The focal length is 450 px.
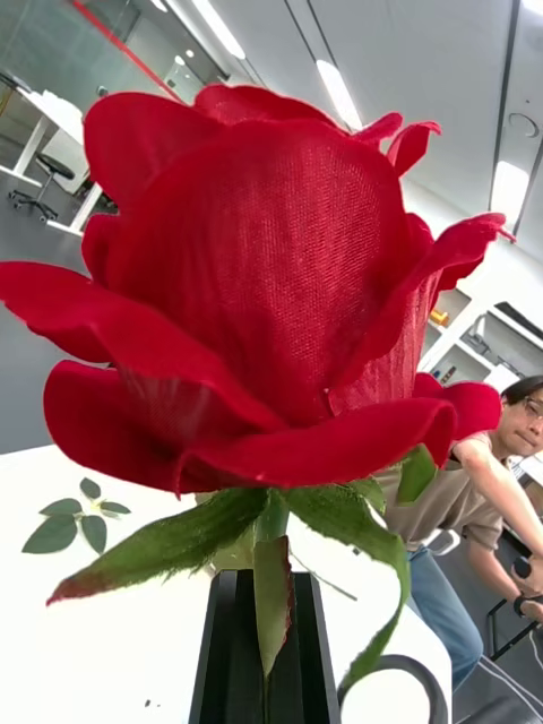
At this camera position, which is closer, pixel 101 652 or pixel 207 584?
pixel 101 652

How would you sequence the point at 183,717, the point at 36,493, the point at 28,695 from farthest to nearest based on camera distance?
the point at 36,493
the point at 183,717
the point at 28,695

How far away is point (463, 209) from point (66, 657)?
592.5cm

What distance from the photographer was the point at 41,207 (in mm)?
4258

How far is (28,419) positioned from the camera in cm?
187.6

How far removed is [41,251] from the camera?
3497 millimetres

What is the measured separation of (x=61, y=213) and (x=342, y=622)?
4855mm

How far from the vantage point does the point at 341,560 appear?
2.751ft

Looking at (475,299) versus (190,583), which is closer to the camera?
(190,583)

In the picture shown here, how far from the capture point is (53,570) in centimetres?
50.7

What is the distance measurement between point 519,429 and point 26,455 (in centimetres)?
117.0

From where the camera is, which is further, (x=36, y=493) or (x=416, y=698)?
(x=416, y=698)

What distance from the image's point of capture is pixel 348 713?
1.971 feet

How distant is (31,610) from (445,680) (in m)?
0.743

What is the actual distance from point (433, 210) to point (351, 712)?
18.809ft

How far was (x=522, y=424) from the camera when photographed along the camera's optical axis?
3.911 feet

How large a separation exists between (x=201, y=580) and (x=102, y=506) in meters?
0.179

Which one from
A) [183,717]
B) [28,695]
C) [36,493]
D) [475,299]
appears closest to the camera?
[28,695]

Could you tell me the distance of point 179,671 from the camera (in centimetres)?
50.1

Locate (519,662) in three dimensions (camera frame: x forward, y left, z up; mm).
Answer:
(2829, -1618, -1938)

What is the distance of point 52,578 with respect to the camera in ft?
1.634

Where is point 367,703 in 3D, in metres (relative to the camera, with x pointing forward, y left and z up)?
(0.639, -0.143, -0.497)

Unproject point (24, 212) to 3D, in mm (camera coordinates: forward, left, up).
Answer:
(4007, 2227, 1372)
